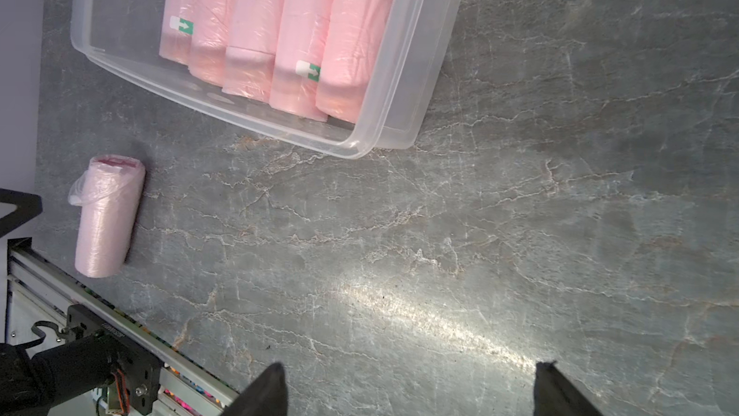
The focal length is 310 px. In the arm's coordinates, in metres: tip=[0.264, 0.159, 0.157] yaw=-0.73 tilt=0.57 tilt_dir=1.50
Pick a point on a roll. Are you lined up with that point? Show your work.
Roll: at (106, 190)
Spot straight below the gripper: (481, 276)
Error right in the picture ≈ -0.397 m
Error up in the picture ≈ 0.060 m
Picture right, in the arm's axes = (cos(yaw), sin(yaw)) = (cos(-0.73), sin(-0.73)) = (0.745, -0.667)
Picture up, in the arm's axes = (-sin(yaw), cos(yaw)) = (0.667, 0.745)
Move = error right * picture right + error up * picture up = -0.397 * (0.745, -0.667) + 0.060 * (0.667, 0.745) = (-0.256, 0.309) m
New position = tip + move = (0.264, 0.159) + (-0.256, 0.309) = (0.008, 0.468) m
Length of the move = sqrt((-0.256)^2 + 0.309^2) = 0.401 m
Lined up (within 0.02 m)? 0.401 >= 0.02, so no
